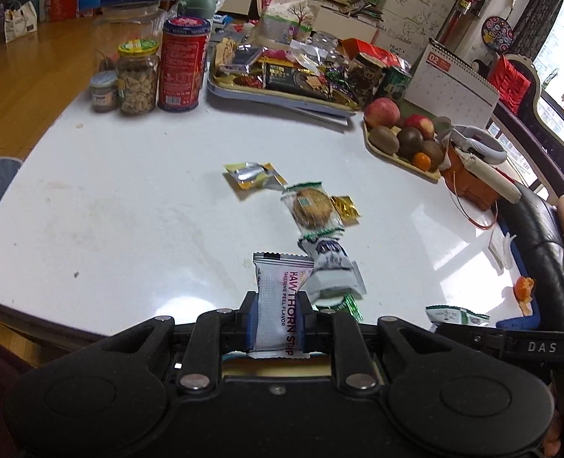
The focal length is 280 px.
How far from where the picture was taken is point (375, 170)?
492mm

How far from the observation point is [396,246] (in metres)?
0.394

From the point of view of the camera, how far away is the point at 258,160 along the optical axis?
41.4 cm

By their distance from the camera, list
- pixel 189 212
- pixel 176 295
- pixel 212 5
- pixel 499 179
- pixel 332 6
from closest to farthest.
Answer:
pixel 176 295 < pixel 189 212 < pixel 212 5 < pixel 499 179 < pixel 332 6

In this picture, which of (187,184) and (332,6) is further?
(332,6)

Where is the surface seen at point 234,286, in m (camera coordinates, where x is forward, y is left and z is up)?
(0.290, 0.050, -0.060)

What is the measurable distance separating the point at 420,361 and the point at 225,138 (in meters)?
0.422

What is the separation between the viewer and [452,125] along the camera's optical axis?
1.754 ft

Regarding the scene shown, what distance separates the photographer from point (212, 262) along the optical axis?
298 millimetres

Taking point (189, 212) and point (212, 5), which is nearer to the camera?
point (189, 212)

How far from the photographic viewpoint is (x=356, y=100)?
531 mm

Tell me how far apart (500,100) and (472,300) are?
84.21 inches

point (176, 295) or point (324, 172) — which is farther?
point (324, 172)

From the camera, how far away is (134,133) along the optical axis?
1.239 feet

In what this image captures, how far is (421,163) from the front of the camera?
1.705 ft

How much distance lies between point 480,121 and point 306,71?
48.6 centimetres

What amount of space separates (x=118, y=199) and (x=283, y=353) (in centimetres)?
28.4

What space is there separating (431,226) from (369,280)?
0.197 meters

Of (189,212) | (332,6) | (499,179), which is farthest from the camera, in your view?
(332,6)

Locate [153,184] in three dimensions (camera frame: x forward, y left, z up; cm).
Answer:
(33.3, 16.6, 5.8)

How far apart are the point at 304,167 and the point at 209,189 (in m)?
0.158

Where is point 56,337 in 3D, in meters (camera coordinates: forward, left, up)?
(0.211, 0.241, -0.116)

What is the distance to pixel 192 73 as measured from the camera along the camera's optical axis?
0.382 meters
